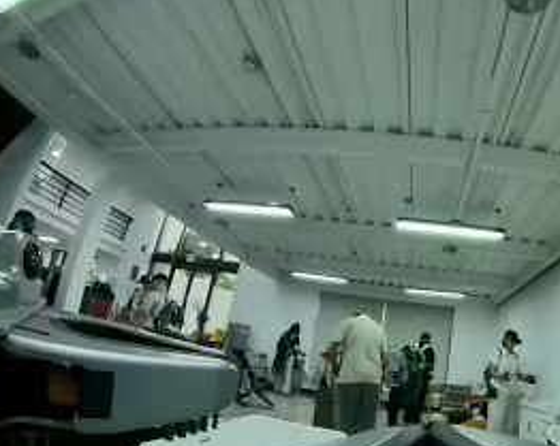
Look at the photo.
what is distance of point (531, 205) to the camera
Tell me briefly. Around 2.67 m.
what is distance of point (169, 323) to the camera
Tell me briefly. Around 4.05 m.
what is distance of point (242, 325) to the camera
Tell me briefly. Around 5.82 m.
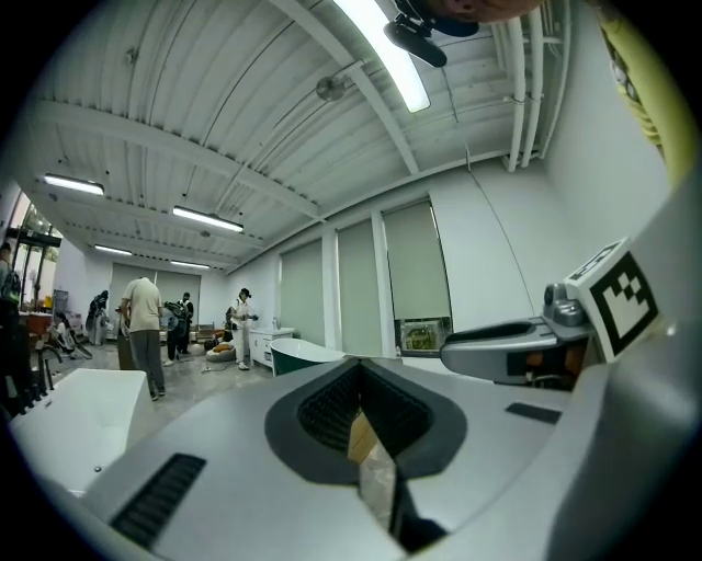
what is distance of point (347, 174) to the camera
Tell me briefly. Around 2.07 m.
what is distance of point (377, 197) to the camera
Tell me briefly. Around 2.35 m.
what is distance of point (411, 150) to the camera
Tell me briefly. Around 1.64 m.
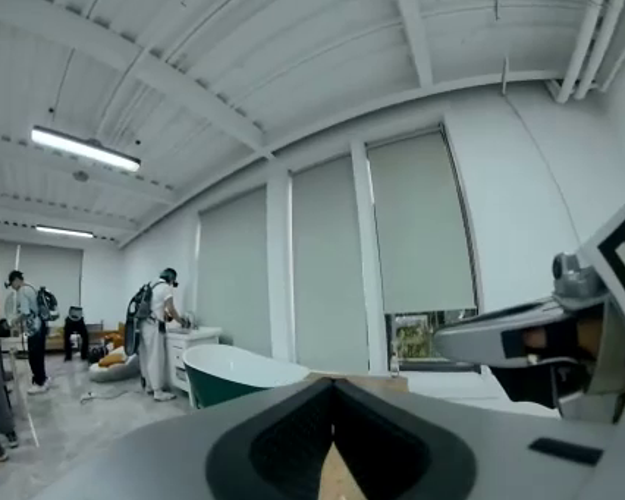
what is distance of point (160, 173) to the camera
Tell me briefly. Around 2.75 m.
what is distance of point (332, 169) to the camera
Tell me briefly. Around 2.27 m.
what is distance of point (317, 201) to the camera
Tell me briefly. Around 2.30 m.
